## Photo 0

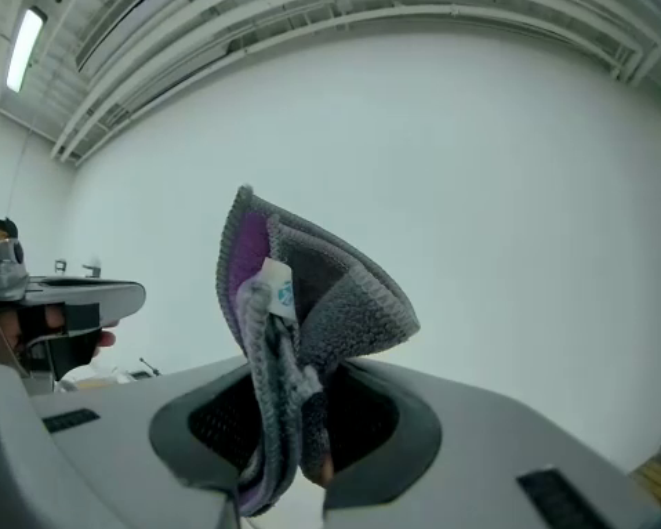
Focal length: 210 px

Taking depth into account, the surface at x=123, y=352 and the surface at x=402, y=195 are 57.6 inches apart.
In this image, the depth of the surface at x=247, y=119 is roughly 32.7 inches.
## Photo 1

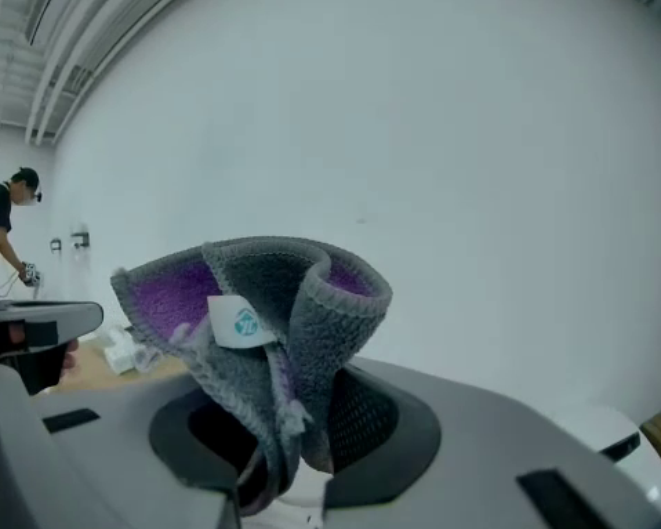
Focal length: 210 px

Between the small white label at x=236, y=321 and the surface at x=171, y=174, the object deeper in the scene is the surface at x=171, y=174.
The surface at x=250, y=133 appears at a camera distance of 20.0 inches.
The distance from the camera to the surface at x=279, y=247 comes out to 3.2 inches.
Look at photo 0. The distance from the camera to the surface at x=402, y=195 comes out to 25.0 inches.
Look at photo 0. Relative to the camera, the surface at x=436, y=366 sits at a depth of 20.6 inches.
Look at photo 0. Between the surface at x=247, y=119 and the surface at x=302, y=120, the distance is 12.2 inches.
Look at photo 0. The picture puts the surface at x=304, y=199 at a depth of 27.3 inches.
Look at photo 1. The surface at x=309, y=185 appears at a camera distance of 19.2 inches.
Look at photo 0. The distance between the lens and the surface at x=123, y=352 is 28.6 inches.
